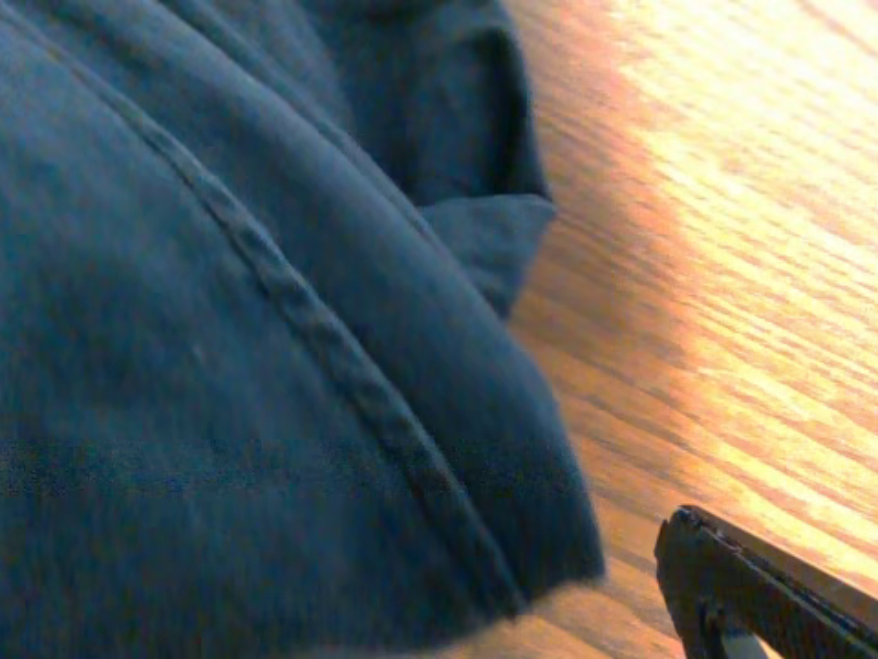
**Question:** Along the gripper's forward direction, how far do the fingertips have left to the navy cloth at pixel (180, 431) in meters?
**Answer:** about 0.037 metres

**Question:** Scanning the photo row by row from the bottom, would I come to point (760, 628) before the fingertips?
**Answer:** yes

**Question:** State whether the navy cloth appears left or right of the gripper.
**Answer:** left

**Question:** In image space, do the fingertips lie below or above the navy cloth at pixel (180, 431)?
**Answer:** below

